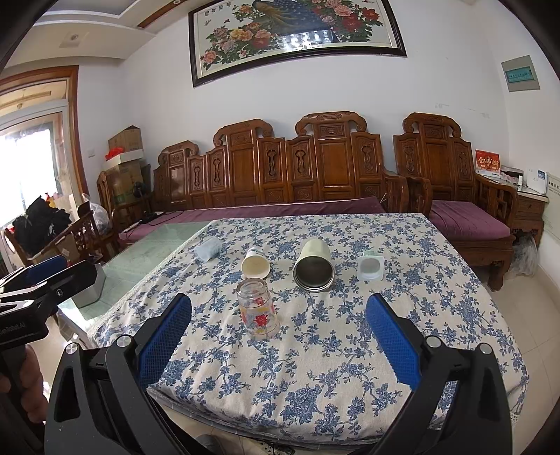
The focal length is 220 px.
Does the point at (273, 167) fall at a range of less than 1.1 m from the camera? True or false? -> false
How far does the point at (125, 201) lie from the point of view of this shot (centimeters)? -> Estimated at 166.9 cm.
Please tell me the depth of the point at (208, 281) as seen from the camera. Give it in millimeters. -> 564 mm or so.
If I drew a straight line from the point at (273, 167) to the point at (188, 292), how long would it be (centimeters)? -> Somewhere around 126.5 cm.
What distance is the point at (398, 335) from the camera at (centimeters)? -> About 7.3 cm from the camera.
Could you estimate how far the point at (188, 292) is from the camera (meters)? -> The point at (188, 292) sits about 0.525 m away.
